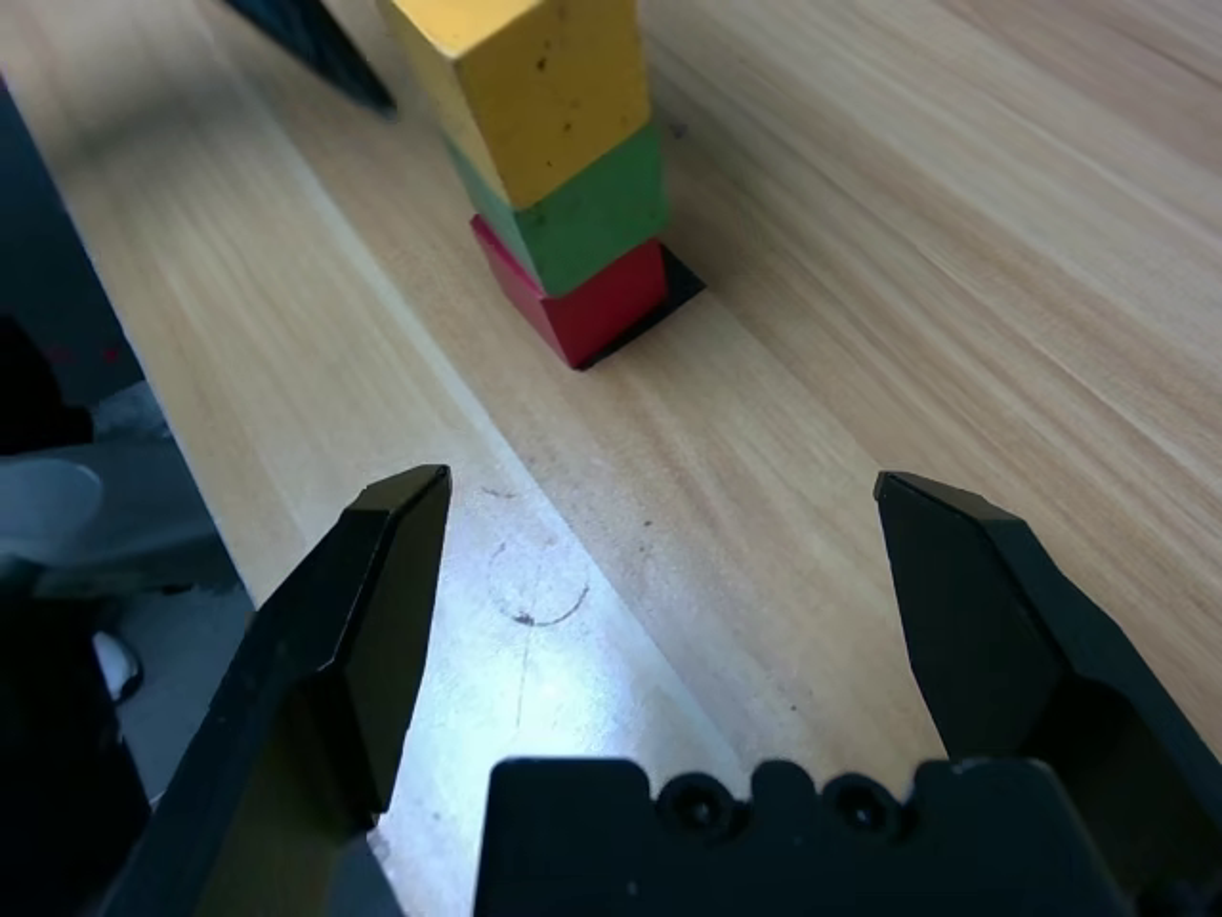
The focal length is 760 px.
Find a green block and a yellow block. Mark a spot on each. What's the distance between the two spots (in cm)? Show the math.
Green block: pixel (608, 209), depth ~ 18.3 cm
Yellow block: pixel (537, 86), depth ~ 14.5 cm
Difference across the image ~ 1.8 cm
Depth difference = 18.3 - 14.5 = 3.8 cm
Distance = sqrt(difference across the image**2 + depth difference**2) = sqrt(1.8**2 + 3.8**2) = 4.2 cm
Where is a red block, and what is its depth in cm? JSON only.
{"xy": [583, 319], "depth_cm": 21.9}
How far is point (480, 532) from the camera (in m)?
0.222
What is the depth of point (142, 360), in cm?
27.5
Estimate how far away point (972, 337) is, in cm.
21.6
